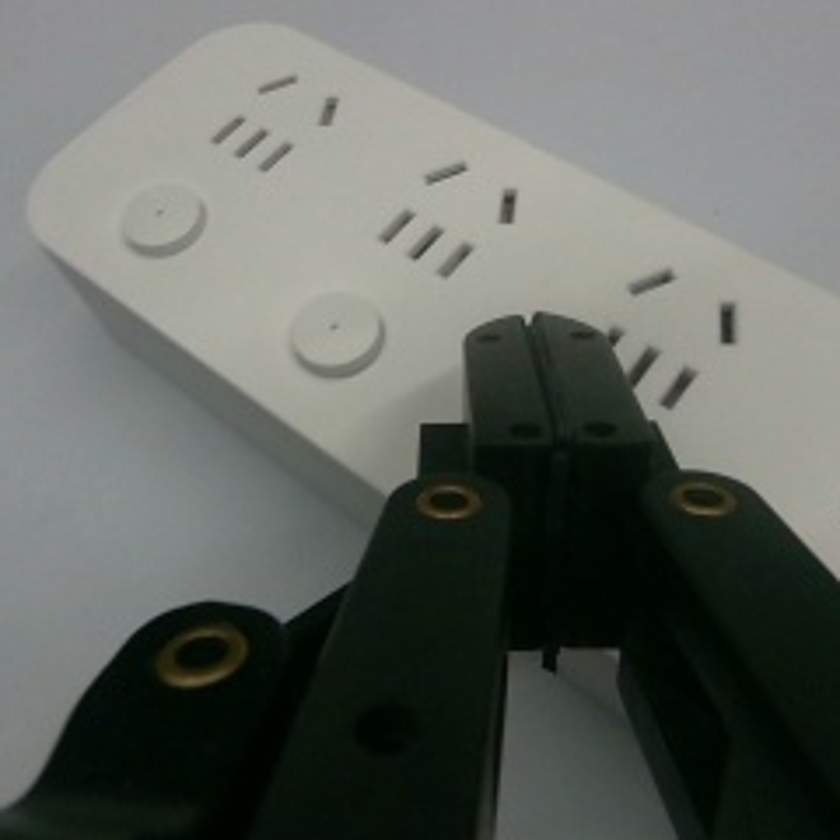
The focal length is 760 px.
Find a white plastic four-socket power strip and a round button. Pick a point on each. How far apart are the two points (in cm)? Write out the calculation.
White plastic four-socket power strip: pixel (292, 222), depth ≈ 13.1 cm
Round button: pixel (162, 218), depth ≈ 13.1 cm
Difference in the image plane ≈ 2.3 cm
Depth difference = 13.1 − 13.1 = 0.0 cm
Total distance = √(difference in the image plane² + depth difference²) = √(2.3² + 0.0²) = 2.3 cm
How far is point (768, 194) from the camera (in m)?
0.17
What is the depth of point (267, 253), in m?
0.13
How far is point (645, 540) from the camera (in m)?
0.08
